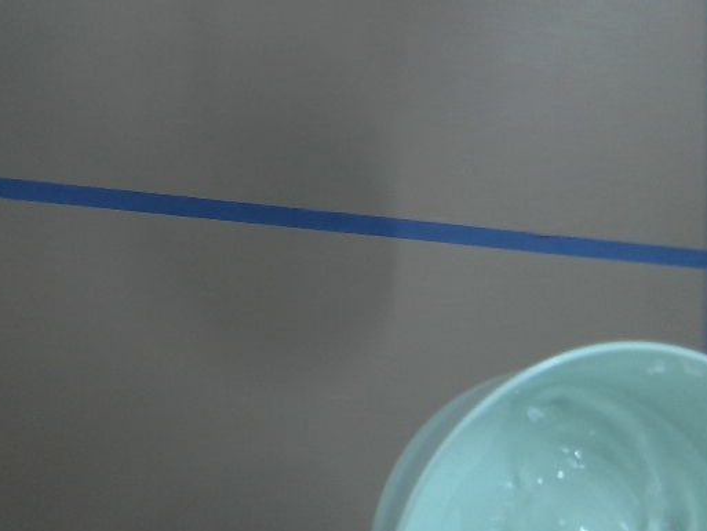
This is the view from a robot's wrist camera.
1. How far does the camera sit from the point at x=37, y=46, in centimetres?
About 32.1 cm.
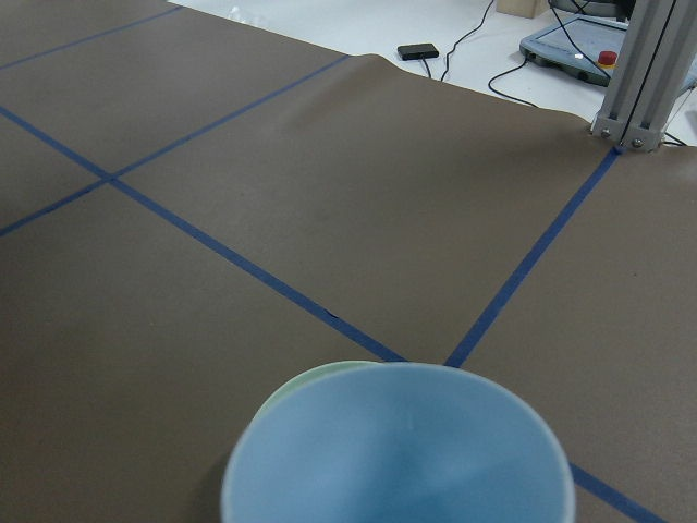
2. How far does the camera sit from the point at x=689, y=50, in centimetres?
About 45.5 cm.
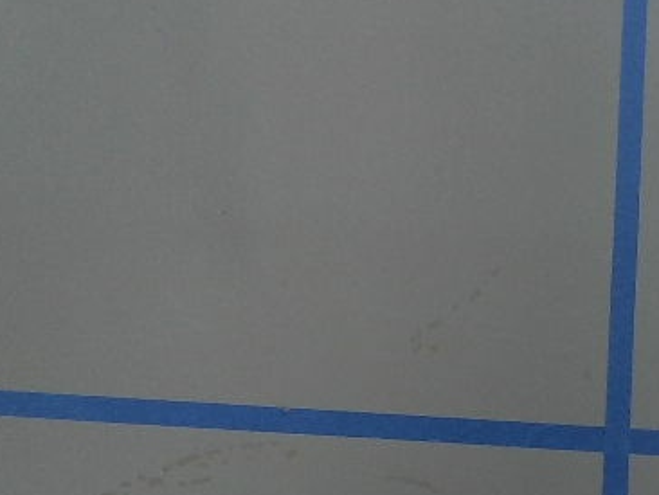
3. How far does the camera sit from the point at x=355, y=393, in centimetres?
About 33.8 cm.
